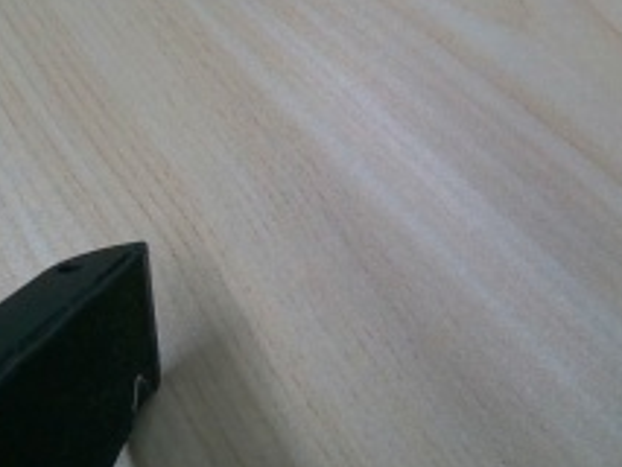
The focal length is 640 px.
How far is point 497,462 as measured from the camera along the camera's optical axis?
0.090 metres

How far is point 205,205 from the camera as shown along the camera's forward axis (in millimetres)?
115

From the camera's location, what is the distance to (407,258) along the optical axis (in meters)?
0.105

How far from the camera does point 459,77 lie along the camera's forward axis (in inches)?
4.72

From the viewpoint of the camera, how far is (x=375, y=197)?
11.1 cm

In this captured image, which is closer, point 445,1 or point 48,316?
point 48,316

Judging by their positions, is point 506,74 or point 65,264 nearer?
point 65,264

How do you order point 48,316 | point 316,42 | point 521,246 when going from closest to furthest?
point 48,316, point 521,246, point 316,42

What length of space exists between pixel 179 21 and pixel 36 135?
0.036 meters

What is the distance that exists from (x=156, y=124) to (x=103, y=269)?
2.17 inches

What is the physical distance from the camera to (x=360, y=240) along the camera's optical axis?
0.353 ft

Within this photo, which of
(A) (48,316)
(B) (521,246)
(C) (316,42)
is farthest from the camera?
(C) (316,42)

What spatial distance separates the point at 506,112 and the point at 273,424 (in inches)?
2.71

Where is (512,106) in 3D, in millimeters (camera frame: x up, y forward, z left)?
(24, 116, -38)

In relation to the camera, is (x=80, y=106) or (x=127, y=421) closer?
(x=127, y=421)

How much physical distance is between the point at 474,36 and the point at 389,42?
0.67 inches

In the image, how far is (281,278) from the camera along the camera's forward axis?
107mm

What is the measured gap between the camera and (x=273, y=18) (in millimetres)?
132

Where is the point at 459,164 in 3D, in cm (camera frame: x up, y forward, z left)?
(1.2, 11.2, -2.7)

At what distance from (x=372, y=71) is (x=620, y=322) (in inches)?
2.56

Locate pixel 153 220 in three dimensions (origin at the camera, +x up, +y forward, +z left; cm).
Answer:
(0.2, 11.5, 2.7)

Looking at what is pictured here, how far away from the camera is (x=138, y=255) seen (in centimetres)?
8.0

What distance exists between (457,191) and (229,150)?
0.138 ft
